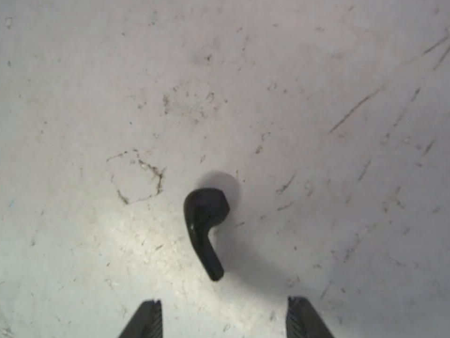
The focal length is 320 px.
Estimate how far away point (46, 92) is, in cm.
13.4
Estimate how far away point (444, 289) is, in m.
0.105
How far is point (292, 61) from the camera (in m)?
0.111
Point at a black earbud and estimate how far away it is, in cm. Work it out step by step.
Location: (205, 207)
Edge pixels: (206, 188), (206, 271)
Size in the image = 271 − 188 = 83 px
Real size ≈ 2.9 cm
Distance from the camera = focal length × real size ÷ size in the image = 320 × 2.9 ÷ 83 = 11.2 cm
